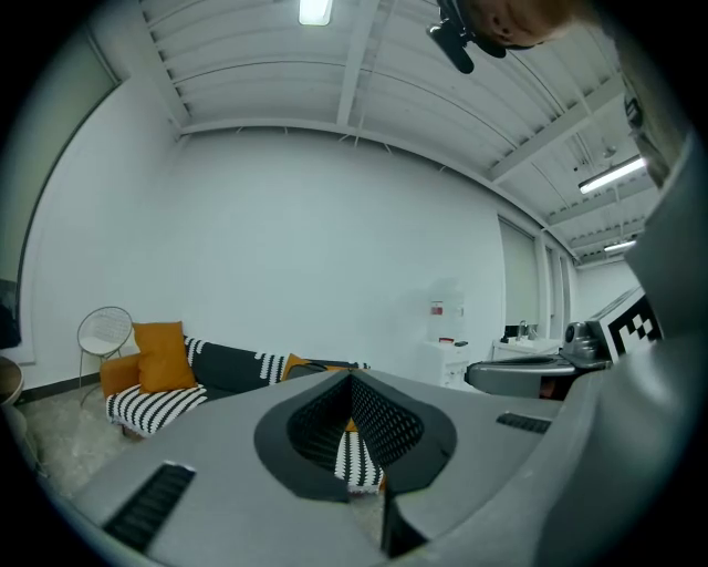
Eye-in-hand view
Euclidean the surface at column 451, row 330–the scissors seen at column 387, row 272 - Not in the image
